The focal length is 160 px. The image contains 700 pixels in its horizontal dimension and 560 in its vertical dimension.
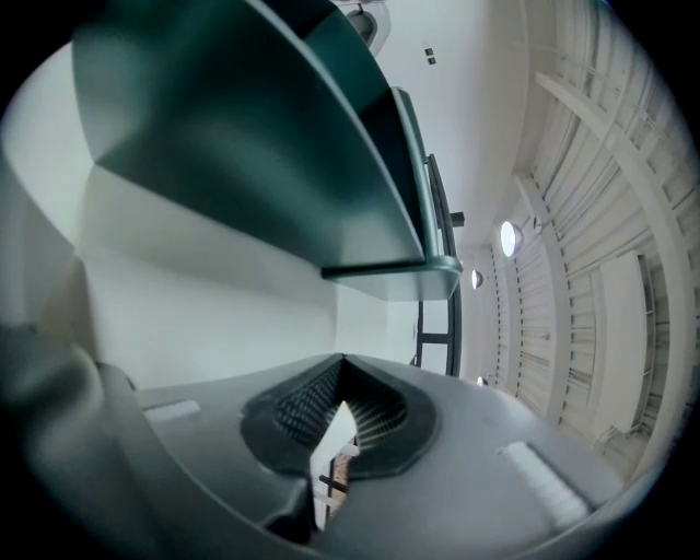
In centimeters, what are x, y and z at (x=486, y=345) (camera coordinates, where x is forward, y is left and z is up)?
(382.3, -405.7, -204.6)

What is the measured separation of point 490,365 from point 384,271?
5.987 metres

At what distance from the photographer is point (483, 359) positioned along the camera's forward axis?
3.730 m

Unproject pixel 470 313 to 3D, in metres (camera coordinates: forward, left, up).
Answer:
(4.274, -3.706, -1.140)

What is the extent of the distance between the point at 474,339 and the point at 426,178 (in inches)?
226.26

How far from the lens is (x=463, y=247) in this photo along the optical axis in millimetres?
4684

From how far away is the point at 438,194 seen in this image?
41.72 inches

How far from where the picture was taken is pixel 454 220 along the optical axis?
1.876 m

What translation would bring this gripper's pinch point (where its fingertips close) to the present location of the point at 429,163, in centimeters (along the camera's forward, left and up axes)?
(107.4, -70.4, 102.5)

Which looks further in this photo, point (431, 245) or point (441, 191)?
point (441, 191)

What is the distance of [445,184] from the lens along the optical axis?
253.8 cm

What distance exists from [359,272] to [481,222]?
4787mm

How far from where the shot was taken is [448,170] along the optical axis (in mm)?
2237

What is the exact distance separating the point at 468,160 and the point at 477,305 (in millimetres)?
4086

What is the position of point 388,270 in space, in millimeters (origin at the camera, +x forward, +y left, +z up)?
(101, -25, 3)

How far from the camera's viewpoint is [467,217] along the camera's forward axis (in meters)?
3.271

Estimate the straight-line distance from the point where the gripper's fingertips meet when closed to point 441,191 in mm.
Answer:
1354

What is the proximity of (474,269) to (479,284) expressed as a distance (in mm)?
1121

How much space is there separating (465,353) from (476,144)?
16.853ft

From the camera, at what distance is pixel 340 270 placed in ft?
0.378

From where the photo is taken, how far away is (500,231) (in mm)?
3304
